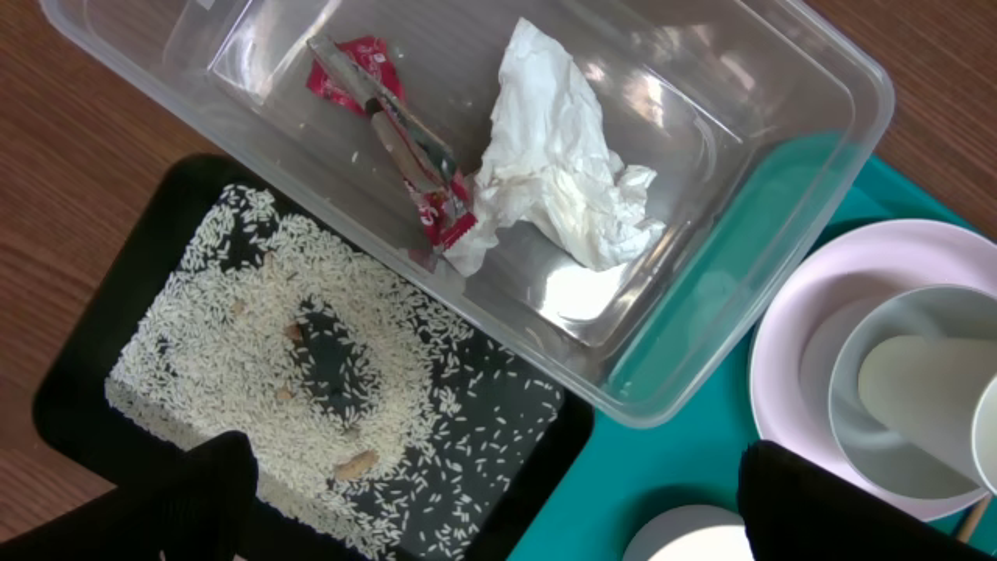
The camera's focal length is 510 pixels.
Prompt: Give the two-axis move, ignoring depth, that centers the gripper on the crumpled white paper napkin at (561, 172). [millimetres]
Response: Right by 32 mm, then up by 7 mm.

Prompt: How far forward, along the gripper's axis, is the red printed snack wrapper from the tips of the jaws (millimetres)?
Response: 191 mm.

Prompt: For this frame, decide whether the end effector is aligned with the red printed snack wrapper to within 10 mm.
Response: No.

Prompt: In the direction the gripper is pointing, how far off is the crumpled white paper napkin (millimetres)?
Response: 191 mm.

